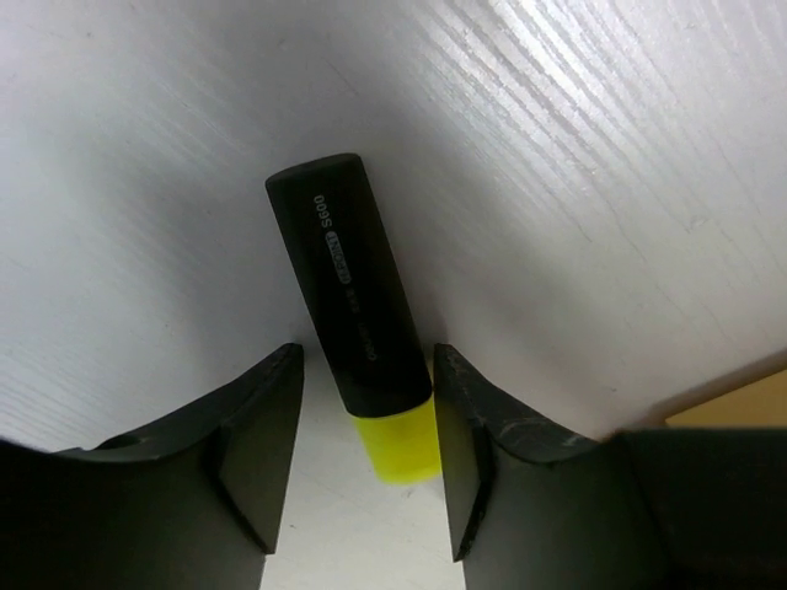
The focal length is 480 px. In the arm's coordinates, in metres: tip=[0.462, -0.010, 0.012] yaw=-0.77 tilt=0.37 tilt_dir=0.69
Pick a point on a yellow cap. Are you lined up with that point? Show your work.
Yellow cap: at (400, 441)
Spot straight below the gripper: (366, 353)
Offset right in the image ≈ 0.010 m
Offset up in the image ≈ -0.023 m
Image right, in the arm's axes = (cos(yaw), sin(yaw)) = (cos(-0.77), sin(-0.77)) = (0.718, -0.696)
Image up, in the arm's axes = (-sin(yaw), cos(yaw)) = (0.696, 0.718)
Move = offset right × image right + offset up × image up = 0.010 × (0.718, -0.696) + (-0.023) × (0.696, 0.718) = (-0.009, -0.023) m
Target = tip + move = (0.462, -0.010) + (-0.009, -0.023) = (0.453, -0.033) m
Length of the move = √((-0.009)² + (-0.023)²) = 0.025 m
Lined up (within 0.02 m)? 0.025 ≥ 0.02, so no
